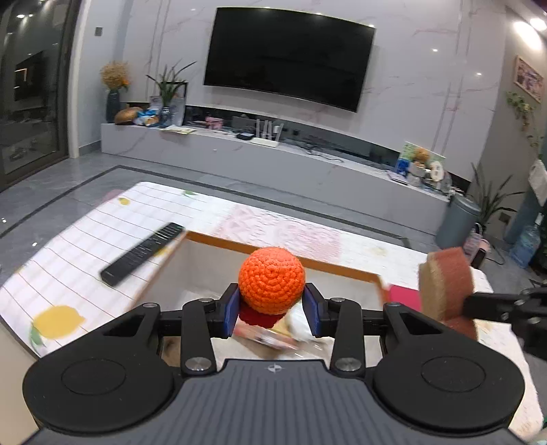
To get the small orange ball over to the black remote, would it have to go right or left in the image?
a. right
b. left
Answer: b.
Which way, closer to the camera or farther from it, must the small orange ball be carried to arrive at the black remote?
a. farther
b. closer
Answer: a.
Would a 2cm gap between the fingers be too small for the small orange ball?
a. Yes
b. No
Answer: a.
